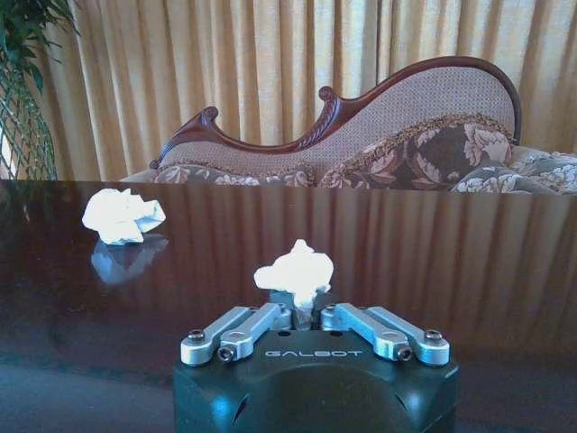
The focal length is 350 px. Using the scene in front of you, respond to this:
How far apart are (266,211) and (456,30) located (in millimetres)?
1946

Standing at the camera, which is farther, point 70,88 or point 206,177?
point 70,88

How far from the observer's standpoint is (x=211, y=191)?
1.599ft

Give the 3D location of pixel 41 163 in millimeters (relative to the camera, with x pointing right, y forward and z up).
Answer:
(-1338, 1909, 300)

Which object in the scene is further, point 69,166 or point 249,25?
point 69,166

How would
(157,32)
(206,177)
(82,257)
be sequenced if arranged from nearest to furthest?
(82,257) → (206,177) → (157,32)

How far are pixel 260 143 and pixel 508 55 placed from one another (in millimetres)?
1429

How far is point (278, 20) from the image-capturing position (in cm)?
195.4

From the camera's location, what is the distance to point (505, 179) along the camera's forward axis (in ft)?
2.99

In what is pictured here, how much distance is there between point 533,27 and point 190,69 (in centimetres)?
186.5

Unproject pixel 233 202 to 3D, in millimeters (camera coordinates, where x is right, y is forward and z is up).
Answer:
(-65, 440, 20)

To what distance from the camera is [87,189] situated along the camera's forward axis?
0.52 m

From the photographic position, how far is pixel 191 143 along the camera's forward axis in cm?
169.2

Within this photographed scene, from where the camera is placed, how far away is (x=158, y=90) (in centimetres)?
222.6

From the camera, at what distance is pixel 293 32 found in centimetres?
195.9

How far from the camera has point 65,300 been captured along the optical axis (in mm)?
240

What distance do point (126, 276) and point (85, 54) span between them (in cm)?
249.1

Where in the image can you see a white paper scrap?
[295,269]
